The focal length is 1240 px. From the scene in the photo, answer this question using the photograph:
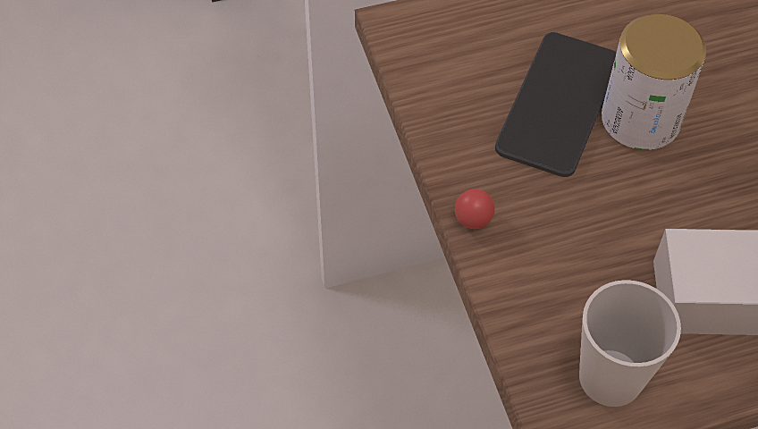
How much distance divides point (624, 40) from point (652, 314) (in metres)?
0.250

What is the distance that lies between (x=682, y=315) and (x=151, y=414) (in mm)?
1079

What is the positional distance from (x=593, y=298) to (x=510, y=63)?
12.91 inches

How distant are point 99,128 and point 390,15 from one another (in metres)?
1.076

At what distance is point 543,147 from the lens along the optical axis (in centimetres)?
112.9

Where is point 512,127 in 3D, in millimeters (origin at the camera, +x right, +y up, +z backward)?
(123, 80, -1141)

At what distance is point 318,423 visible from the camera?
1874mm

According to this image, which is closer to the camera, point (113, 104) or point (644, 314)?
point (644, 314)

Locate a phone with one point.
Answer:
[557,105]

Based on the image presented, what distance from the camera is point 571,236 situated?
3.564 feet

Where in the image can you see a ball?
[475,208]

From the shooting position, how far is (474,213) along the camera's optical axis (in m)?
1.063

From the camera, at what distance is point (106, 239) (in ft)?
6.730

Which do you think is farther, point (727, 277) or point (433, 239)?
point (433, 239)

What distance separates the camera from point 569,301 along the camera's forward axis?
3.446 feet

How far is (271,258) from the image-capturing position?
2.033m

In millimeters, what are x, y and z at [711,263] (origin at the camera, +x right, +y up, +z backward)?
(272, -40, -1009)

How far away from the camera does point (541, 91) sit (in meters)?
1.165

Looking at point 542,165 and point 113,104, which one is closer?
point 542,165
